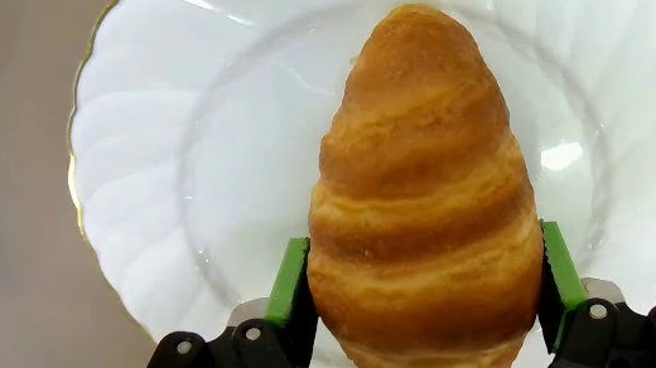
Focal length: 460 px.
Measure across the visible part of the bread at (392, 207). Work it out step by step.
Real span ≈ 5.6 cm
Endpoints: (311, 205), (534, 211)
Span in the image = sqrt((534 - 311)^2 + (211 - 205)^2) = 223 px
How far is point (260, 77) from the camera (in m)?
0.125
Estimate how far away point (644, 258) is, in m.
0.150
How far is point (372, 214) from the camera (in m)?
0.101
